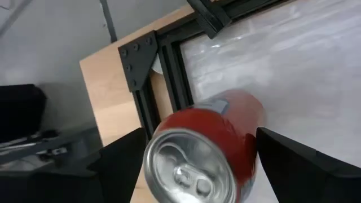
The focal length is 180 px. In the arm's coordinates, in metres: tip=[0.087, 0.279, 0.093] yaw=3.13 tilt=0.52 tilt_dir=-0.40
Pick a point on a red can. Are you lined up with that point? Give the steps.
Red can: at (206, 153)
Going straight down, the gripper lands at: (199, 135)
Gap right in the picture ≈ 0.011 m
Gap up in the picture ≈ -0.003 m
Picture right, in the arm's axes = (cos(yaw), sin(yaw)) = (cos(3.13), sin(3.13)) = (-1.000, 0.012)
Picture up, in the arm's axes = (-sin(yaw), cos(yaw)) = (-0.012, -1.000)
Move = gap right × picture right + gap up × picture up = 0.011 × (-1.000, 0.012) + (-0.003) × (-0.012, -1.000) = (-0.011, 0.003) m
Target = tip + move = (0.087, 0.279) + (-0.011, 0.003) = (0.076, 0.282) m
Distance to move = √((-0.011)² + 0.003²) = 0.011 m
Lined up (within 0.02 m)? 0.011 < 0.02, so yes
